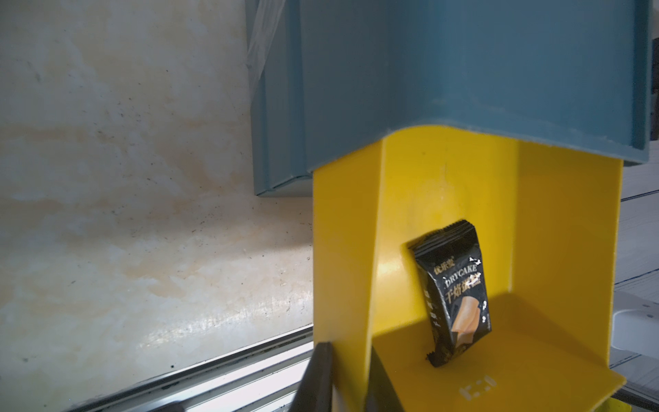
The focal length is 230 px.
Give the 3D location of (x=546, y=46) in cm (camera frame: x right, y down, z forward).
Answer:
(5.5, -4.1, 6.0)

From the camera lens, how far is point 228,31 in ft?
0.756

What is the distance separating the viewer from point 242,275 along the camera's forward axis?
0.790 ft

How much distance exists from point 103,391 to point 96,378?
12 millimetres

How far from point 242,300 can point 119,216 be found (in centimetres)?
12.8

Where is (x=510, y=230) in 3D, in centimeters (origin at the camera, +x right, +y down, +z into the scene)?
(14.2, 1.3, 18.5)

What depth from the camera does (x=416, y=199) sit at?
0.145 metres

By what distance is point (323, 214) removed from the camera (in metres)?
0.085

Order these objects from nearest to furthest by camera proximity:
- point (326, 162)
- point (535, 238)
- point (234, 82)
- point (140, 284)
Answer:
point (326, 162), point (535, 238), point (140, 284), point (234, 82)

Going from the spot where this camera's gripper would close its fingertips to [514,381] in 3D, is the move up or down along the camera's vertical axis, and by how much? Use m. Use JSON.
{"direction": "down", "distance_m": 0.047}

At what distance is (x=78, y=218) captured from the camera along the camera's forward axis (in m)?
0.182

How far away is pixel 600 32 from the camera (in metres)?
0.069

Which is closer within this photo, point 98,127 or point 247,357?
point 98,127

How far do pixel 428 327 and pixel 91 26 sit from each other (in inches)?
13.15

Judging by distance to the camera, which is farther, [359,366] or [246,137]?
[246,137]

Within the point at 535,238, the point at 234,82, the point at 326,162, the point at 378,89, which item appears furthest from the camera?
the point at 234,82

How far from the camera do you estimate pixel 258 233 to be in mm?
247

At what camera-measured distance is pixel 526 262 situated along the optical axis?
0.182 meters

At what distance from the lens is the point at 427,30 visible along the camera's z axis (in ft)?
0.146

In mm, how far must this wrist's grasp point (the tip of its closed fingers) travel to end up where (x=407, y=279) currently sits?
69

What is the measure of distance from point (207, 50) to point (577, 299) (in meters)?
0.359

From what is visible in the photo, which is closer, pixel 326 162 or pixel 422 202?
pixel 326 162

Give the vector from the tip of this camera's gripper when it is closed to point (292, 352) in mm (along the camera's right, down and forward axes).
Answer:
(-48, 100, 171)

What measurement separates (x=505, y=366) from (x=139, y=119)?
0.332 metres

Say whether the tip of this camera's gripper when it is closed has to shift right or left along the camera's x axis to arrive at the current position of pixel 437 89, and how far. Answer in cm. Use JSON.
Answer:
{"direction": "right", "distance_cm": 2.0}

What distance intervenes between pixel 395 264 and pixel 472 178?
3.29 inches

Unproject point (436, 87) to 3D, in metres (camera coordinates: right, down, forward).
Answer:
(0.020, -0.023, 0.045)
